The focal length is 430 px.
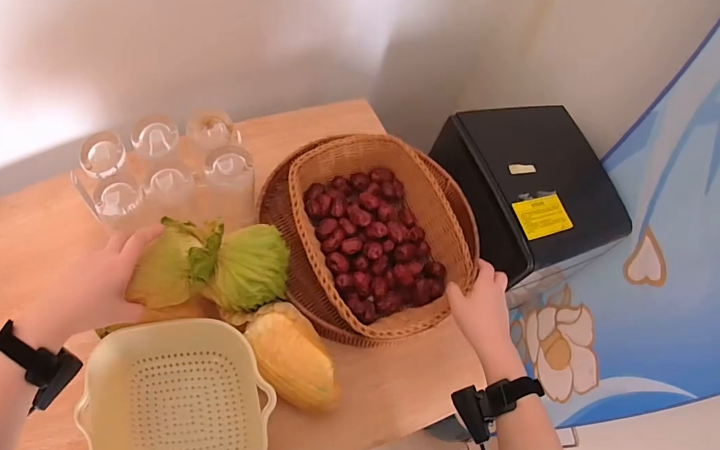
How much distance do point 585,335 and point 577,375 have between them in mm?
118

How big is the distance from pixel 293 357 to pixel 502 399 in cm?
25.3

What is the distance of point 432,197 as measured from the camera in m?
0.66

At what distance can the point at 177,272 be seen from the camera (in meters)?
0.44

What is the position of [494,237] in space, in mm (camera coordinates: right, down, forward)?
(213, 15, 649)

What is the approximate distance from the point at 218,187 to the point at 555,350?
0.94 m

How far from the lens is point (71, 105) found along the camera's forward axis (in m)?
0.58

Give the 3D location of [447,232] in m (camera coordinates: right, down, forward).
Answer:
(0.133, 0.010, 0.636)

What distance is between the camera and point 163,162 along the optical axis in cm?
51.1

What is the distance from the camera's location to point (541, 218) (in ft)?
2.04

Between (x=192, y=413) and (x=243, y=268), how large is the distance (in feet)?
0.72

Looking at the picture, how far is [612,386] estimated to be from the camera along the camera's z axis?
0.84 m

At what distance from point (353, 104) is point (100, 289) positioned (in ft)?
2.01

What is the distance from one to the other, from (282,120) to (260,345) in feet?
1.47

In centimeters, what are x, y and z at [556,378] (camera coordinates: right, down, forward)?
(55.4, 39.0, 101.8)

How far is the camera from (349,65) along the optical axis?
90.1 cm

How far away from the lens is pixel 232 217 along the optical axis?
0.55 m

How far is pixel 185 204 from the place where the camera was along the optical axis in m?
0.50
